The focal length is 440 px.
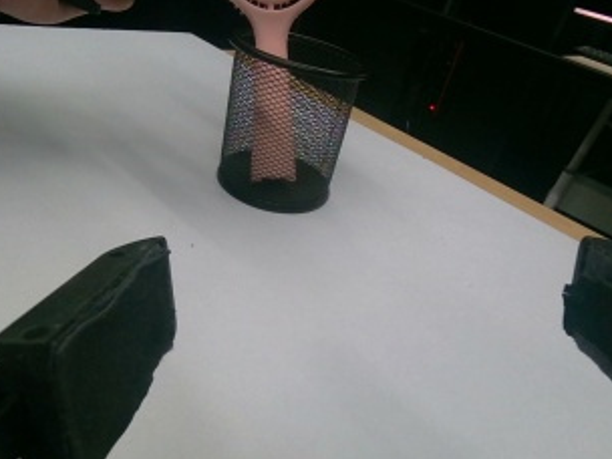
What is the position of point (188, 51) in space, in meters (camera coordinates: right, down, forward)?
(-0.149, -0.227, 0.563)

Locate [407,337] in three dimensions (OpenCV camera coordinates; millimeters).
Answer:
(53, 56, 224)

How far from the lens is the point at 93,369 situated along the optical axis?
2.47 inches

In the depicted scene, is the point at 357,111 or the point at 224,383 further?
the point at 357,111

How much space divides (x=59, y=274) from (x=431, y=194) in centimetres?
28.6

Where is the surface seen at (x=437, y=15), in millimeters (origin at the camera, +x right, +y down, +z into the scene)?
(345, -559, 1112)

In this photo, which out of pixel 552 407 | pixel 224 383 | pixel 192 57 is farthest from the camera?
pixel 192 57

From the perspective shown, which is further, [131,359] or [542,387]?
[542,387]

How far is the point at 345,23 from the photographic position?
1625 mm

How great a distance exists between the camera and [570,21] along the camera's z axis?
4.256 feet

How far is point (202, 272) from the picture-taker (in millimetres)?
232

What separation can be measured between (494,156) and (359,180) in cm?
147.8

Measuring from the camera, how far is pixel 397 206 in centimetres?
34.4

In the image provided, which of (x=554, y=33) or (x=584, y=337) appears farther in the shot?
(x=554, y=33)

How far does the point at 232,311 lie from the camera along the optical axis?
215 millimetres

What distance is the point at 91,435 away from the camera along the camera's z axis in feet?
0.206

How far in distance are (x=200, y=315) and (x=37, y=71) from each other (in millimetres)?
325

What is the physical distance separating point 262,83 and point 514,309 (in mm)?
205

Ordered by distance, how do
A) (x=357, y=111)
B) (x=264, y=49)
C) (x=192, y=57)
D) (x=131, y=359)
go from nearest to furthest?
(x=131, y=359) → (x=264, y=49) → (x=192, y=57) → (x=357, y=111)

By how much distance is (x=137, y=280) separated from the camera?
2.90 inches

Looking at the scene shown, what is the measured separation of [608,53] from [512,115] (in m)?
0.346

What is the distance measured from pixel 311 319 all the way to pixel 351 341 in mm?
23

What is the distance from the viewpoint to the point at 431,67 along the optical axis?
5.879 feet
